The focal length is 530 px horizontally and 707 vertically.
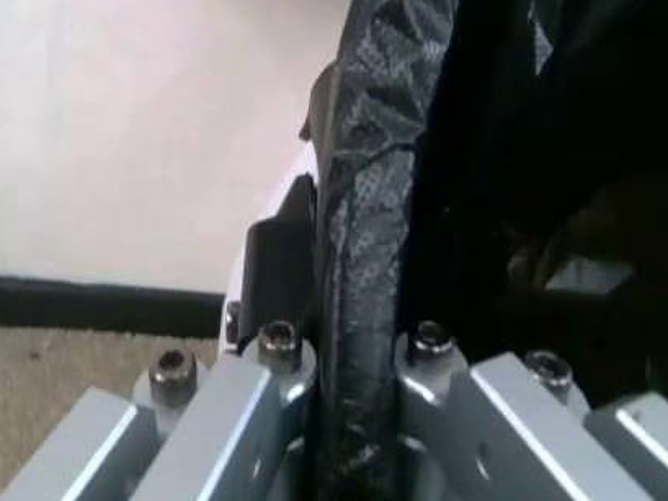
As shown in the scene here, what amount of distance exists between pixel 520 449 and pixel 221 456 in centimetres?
4.0

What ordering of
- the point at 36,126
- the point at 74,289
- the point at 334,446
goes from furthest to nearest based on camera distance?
the point at 74,289, the point at 36,126, the point at 334,446

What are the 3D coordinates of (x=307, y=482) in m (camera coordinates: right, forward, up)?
(-0.005, 0.096, -0.031)

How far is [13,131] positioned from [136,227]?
14.0 cm

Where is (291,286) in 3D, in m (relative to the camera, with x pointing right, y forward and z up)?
(-0.009, 0.109, -0.005)

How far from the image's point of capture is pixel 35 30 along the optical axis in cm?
41.4

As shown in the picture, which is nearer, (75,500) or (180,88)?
(75,500)

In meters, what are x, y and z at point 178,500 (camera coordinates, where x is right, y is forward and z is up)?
(-0.019, 0.064, -0.023)

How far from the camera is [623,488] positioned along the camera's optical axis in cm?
6.8

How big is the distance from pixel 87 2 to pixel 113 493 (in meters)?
0.427

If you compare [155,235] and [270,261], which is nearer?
[270,261]

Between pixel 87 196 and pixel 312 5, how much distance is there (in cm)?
26.4

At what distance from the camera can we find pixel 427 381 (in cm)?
9.1

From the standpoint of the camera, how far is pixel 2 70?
16.56 inches

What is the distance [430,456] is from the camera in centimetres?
9.3

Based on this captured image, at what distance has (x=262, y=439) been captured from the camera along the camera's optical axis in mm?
81

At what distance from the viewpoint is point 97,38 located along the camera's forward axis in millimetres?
434

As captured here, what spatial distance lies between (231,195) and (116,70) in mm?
157

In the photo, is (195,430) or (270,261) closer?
(195,430)

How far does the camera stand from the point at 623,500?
0.067 metres

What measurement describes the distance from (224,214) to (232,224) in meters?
0.014

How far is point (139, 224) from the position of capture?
54.2 centimetres

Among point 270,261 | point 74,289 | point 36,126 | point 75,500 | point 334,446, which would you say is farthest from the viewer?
point 74,289
